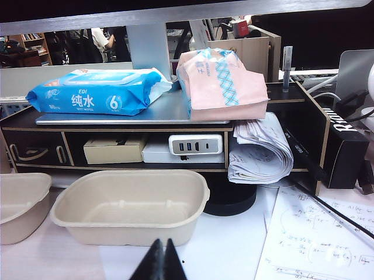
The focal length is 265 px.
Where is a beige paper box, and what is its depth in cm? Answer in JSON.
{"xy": [131, 212], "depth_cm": 37.6}
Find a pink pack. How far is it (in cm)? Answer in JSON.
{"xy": [225, 81], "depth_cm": 35.0}
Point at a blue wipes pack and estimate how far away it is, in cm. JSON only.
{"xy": [97, 91], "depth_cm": 39.4}
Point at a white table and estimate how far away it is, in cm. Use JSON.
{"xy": [234, 245], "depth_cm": 31.6}
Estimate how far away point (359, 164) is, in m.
0.372
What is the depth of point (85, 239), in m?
0.327
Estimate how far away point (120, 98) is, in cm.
38.2
